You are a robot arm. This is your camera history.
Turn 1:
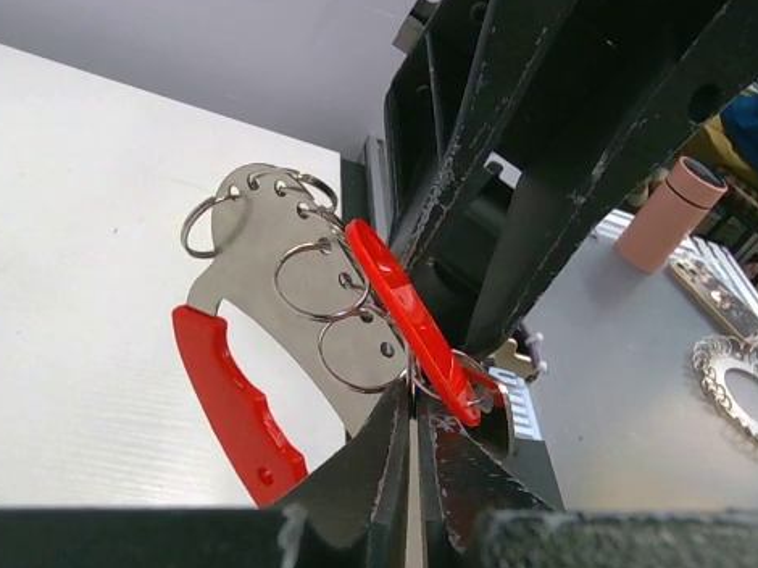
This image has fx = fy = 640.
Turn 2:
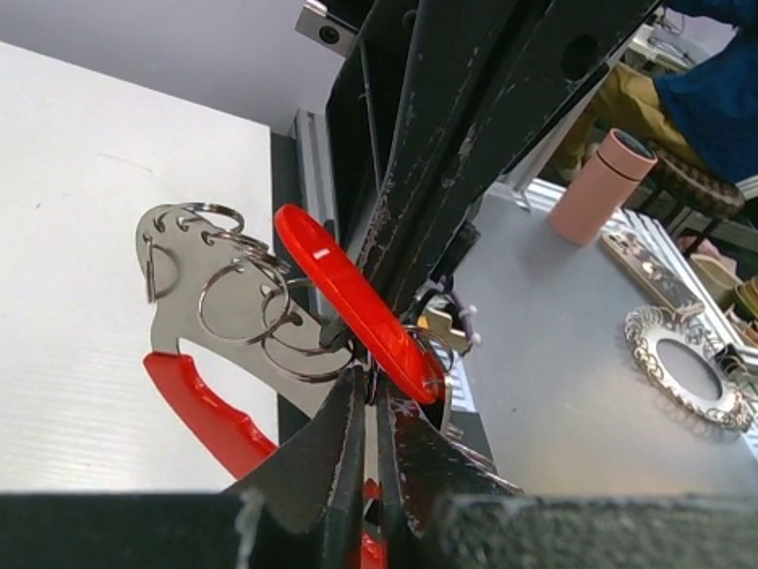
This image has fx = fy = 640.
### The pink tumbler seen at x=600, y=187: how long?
about 13.9 cm

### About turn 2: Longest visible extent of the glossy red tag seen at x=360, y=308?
about 5.2 cm

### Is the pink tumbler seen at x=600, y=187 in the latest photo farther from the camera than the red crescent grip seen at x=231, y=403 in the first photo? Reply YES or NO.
YES

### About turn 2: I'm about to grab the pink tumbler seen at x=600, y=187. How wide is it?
about 6.4 cm

